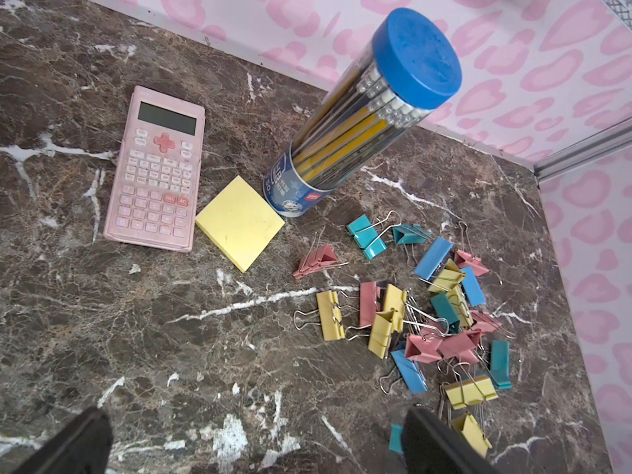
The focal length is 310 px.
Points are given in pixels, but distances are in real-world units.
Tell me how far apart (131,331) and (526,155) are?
32.73 inches

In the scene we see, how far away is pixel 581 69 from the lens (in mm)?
576

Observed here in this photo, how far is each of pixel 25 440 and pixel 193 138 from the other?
0.956ft

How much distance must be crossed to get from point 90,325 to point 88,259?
0.184ft

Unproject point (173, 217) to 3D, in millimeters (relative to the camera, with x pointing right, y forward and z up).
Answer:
(-142, 288, 18)

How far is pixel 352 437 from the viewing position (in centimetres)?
34.3

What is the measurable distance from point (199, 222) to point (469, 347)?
0.341 m

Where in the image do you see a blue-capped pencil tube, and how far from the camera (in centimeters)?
(365,115), 24.8 centimeters

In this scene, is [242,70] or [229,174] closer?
[229,174]

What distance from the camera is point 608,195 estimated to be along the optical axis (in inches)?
28.70

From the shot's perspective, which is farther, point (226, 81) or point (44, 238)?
point (226, 81)

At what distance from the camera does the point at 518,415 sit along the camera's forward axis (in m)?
0.498

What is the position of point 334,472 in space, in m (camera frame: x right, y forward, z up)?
(0.017, 0.320, -0.226)

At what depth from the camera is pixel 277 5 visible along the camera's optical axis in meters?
0.408

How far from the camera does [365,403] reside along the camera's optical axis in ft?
1.199

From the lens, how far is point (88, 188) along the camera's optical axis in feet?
0.870

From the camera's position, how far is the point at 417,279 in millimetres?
472

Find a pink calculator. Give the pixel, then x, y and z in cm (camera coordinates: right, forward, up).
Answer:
[159, 174], at (-15.9, 29.3, 6.0)

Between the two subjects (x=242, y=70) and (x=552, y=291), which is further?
(x=552, y=291)
